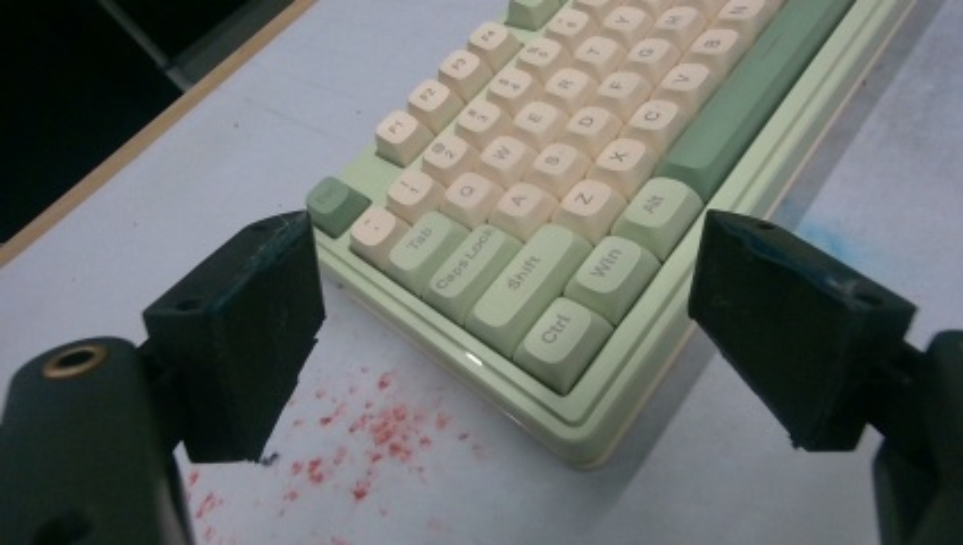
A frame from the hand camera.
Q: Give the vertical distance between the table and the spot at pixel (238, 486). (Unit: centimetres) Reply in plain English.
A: Its height is 0.0 cm.
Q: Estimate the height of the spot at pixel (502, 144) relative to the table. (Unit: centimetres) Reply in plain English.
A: It's 3.1 cm up.
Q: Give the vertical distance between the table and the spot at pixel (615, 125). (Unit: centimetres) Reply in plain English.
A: Its height is 2.7 cm.
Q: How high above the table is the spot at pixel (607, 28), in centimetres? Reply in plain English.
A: Its height is 3.2 cm.
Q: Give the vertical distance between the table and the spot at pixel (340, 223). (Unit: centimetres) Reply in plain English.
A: It's 3.2 cm up.
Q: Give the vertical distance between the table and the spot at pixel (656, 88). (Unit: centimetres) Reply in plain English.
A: It's 2.7 cm up.
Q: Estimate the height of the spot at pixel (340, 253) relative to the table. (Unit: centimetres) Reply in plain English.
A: Its height is 2.8 cm.
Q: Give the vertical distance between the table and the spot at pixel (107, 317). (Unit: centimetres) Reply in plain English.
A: It's 0.0 cm up.
